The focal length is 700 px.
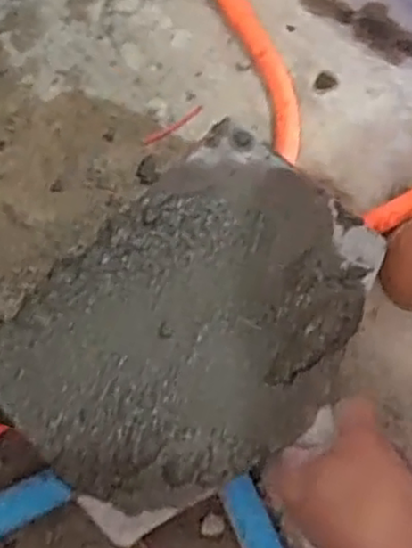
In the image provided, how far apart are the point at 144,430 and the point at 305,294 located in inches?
5.16

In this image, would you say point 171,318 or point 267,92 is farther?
point 267,92

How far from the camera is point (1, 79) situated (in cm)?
60.1

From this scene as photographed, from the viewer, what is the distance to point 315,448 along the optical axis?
43.2 centimetres

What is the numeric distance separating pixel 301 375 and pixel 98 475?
0.440 ft

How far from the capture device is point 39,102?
0.61m

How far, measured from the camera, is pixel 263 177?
19.29 inches

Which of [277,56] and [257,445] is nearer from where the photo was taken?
[257,445]

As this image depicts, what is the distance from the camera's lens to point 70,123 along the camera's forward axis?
608mm

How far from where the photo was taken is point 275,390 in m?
0.45

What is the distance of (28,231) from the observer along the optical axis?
1.906 feet

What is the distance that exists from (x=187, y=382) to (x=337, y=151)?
0.25 metres

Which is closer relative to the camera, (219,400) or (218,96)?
(219,400)

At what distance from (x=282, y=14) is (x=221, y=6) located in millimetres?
60

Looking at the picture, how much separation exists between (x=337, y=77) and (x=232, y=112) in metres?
0.10

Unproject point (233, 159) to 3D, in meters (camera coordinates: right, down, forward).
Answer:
(0.020, -0.082, 0.493)

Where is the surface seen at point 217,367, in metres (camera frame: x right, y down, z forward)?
(0.007, 0.056, 0.459)

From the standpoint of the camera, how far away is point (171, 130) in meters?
0.60

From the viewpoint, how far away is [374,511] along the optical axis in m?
0.39

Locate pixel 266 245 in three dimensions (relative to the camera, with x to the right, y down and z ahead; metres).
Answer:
(0.041, -0.021, 0.481)

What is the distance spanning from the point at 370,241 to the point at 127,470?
211mm
